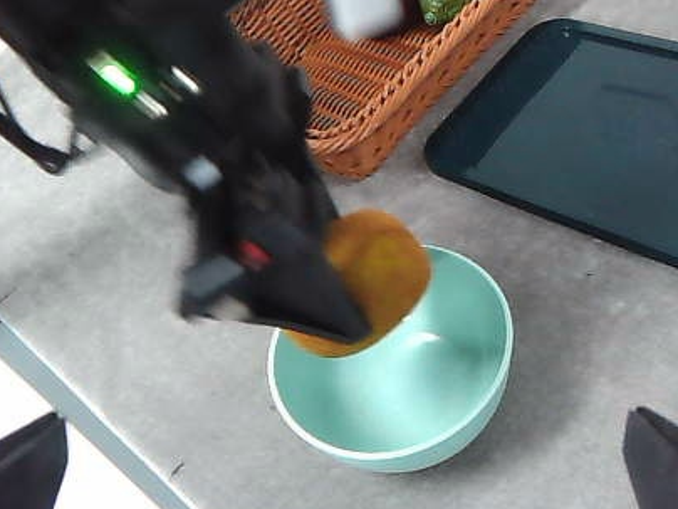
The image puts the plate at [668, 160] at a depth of 0.445 m.
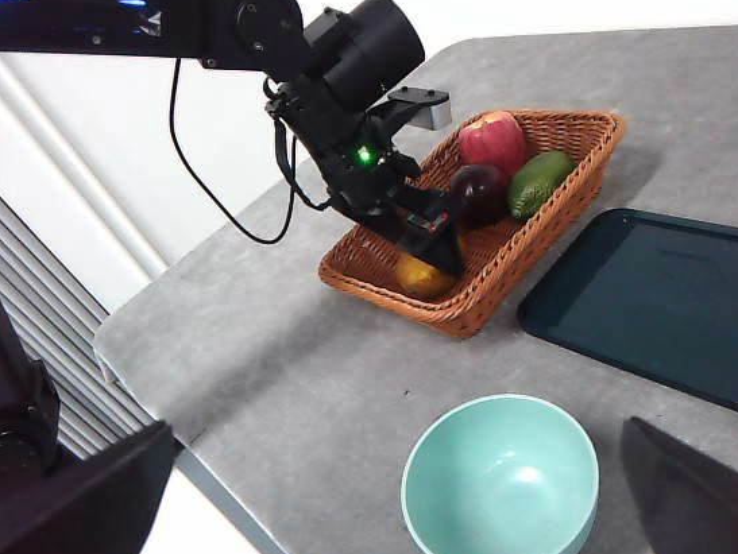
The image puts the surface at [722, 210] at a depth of 0.518 m.
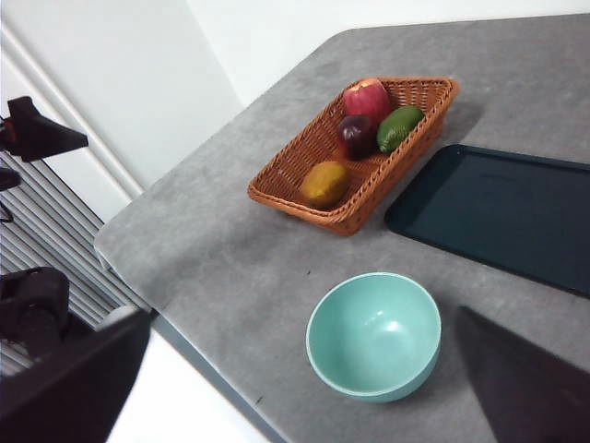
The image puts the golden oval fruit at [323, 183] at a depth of 0.545 m.
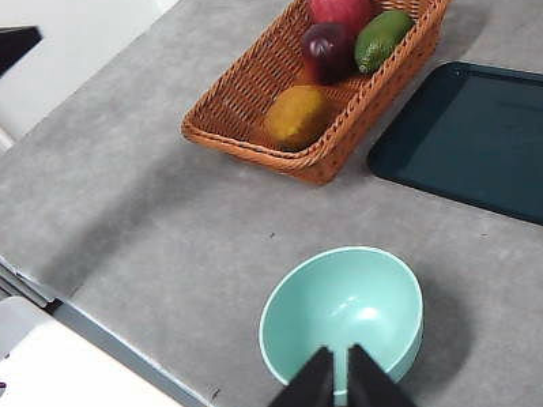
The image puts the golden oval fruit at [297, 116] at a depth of 0.604 m.
